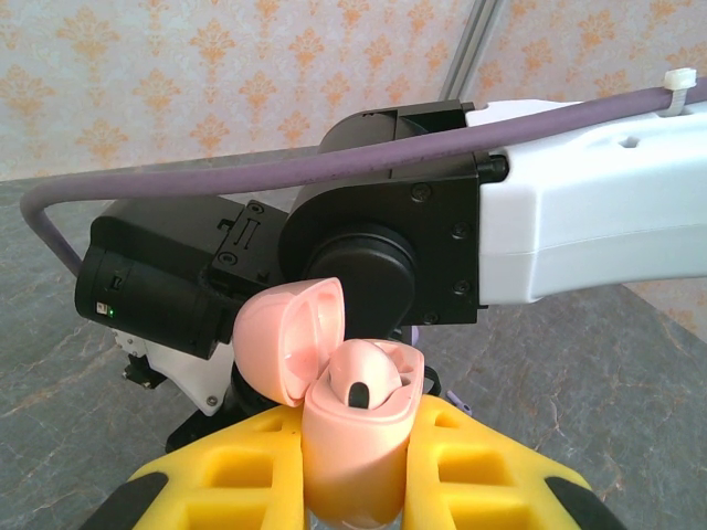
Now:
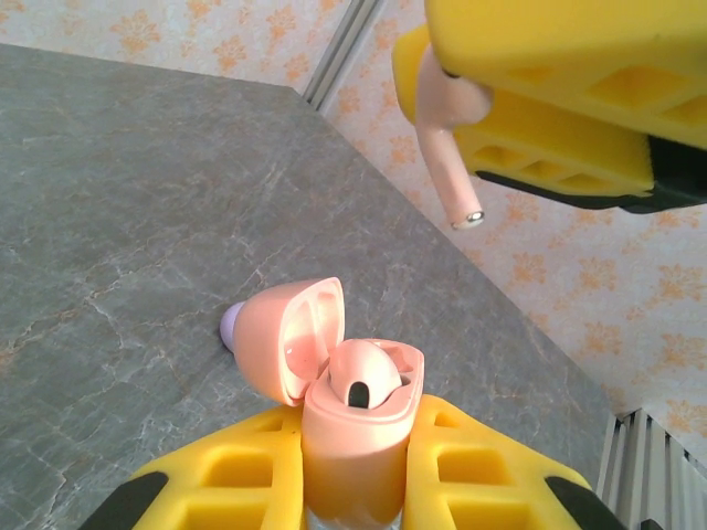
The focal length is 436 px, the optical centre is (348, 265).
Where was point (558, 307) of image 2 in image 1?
[702, 302]
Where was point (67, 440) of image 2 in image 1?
hidden
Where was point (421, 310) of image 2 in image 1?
[539, 312]
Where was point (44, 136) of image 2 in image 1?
hidden
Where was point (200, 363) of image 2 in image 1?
hidden
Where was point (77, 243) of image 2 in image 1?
hidden
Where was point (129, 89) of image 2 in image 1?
hidden
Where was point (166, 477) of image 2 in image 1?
on the gripper
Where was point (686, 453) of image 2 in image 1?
out of view
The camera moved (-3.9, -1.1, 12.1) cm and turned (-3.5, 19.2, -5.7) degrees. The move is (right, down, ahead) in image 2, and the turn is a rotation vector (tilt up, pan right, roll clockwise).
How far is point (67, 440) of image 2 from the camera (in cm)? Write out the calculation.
Same point in image 1: hidden, so can't triangulate
Depth by eye ≈ 22.7 cm
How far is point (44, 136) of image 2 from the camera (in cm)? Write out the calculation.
Same point in image 1: hidden, so can't triangulate
Depth by eye ≈ 37.0 cm
